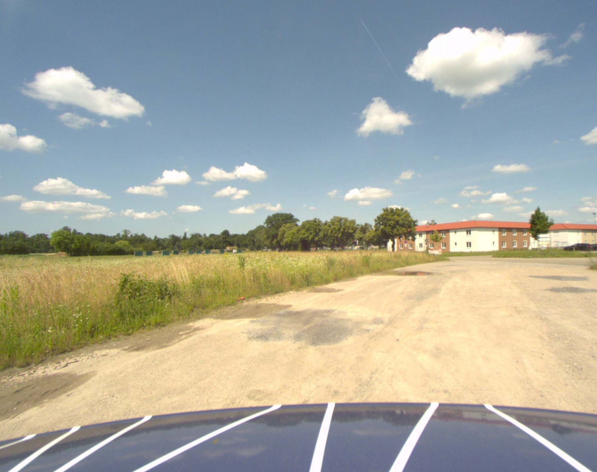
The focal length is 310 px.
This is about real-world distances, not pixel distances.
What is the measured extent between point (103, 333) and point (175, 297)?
2.02 metres

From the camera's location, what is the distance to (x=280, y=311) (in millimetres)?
8491

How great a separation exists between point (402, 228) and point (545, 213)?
76.5 ft

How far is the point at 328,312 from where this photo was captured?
8190 mm

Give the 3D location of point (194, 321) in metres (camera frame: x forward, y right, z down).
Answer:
(7.47, -2.39, 2.03)

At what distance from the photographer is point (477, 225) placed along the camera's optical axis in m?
62.2

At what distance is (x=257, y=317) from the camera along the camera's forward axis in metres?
8.06

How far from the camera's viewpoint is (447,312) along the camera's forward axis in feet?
23.8

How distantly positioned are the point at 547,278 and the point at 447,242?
63.2 metres

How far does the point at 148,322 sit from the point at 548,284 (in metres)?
13.4

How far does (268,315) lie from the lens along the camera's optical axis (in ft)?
26.7

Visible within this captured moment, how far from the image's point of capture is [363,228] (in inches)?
2781

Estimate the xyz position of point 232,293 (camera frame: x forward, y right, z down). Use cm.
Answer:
(1003, -204, 187)

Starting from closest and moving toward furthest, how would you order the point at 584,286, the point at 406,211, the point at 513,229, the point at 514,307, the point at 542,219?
the point at 514,307
the point at 584,286
the point at 542,219
the point at 406,211
the point at 513,229

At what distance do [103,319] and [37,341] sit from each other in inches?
45.5

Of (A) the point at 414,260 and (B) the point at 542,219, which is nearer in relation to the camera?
(A) the point at 414,260

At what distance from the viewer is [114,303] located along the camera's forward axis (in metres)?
6.77

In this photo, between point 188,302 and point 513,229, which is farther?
point 513,229

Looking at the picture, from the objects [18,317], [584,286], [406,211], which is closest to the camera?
[18,317]

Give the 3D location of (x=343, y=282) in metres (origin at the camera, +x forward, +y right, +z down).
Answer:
(15.10, 2.35, 2.32)

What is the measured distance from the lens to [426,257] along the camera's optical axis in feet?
98.6

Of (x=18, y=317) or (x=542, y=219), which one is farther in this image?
(x=542, y=219)

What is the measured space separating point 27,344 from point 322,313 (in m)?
5.68
